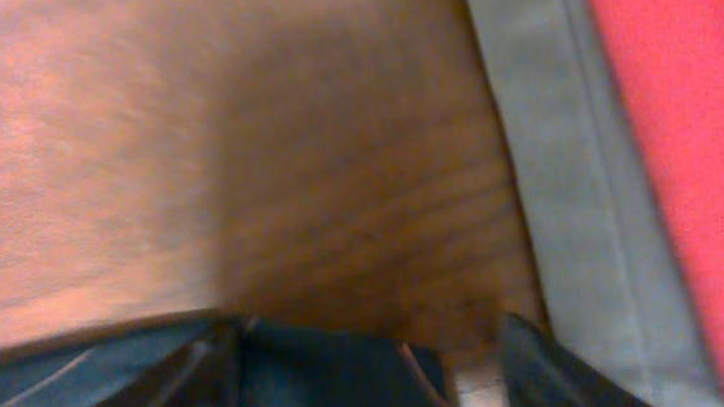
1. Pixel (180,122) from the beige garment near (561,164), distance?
90 mm
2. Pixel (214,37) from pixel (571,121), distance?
85 mm
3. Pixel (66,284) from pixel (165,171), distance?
39 mm
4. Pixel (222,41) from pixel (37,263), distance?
73 mm
